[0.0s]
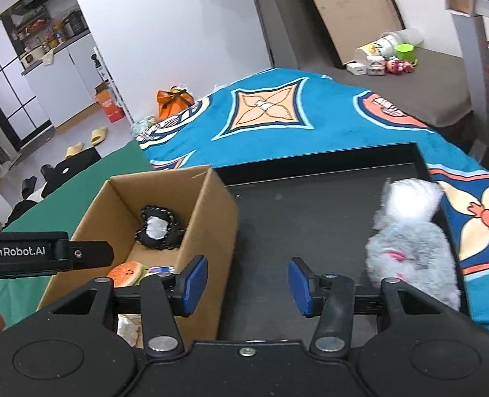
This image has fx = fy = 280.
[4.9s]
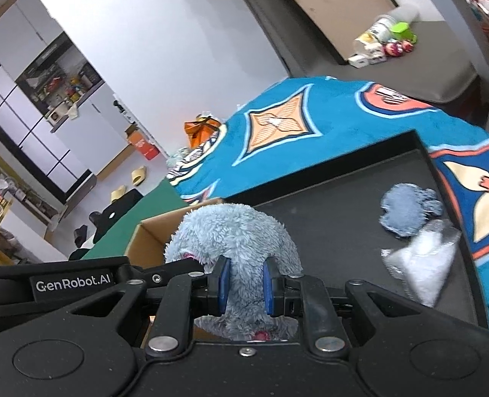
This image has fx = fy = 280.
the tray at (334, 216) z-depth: 33.5 cm
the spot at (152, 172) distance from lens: 198.2 cm
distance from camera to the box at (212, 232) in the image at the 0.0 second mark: 26.0 cm
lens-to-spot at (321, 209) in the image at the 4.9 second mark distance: 35.4 cm
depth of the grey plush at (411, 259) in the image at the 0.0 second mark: 19.9 cm
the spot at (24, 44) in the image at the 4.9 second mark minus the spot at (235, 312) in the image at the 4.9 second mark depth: 168.2 cm
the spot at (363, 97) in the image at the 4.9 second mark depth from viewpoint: 45.0 cm
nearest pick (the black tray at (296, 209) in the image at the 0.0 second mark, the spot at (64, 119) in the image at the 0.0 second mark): the black tray at (296, 209) in the image at the 0.0 second mark
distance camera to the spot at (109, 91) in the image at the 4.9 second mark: 230.7 cm
